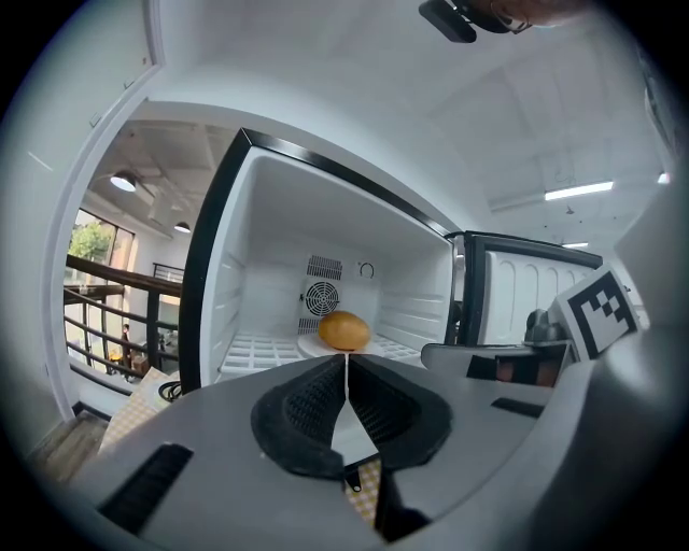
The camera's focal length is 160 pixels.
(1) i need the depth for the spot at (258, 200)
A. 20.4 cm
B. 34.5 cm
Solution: A.
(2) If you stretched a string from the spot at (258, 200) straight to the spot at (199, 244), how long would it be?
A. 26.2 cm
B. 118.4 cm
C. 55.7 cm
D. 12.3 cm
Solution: D.
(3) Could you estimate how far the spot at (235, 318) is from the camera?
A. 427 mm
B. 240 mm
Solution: B.
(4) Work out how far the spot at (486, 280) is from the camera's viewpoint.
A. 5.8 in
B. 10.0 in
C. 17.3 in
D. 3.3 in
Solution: B.
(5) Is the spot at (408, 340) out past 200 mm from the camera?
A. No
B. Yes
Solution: B.
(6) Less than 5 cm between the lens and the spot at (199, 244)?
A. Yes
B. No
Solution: B.
